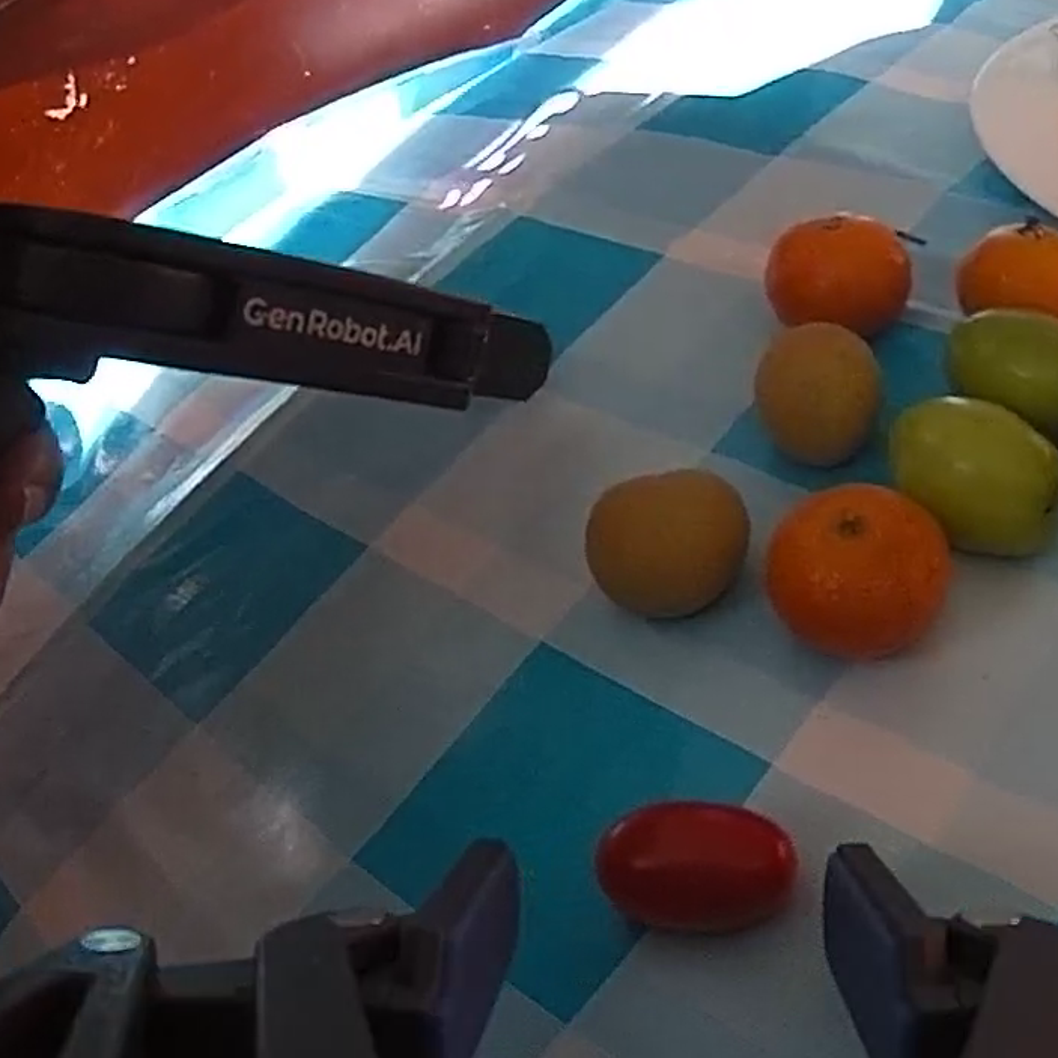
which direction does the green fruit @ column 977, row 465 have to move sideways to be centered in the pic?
left
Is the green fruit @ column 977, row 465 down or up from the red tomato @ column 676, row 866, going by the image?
up
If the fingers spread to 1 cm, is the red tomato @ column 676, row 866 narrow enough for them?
no
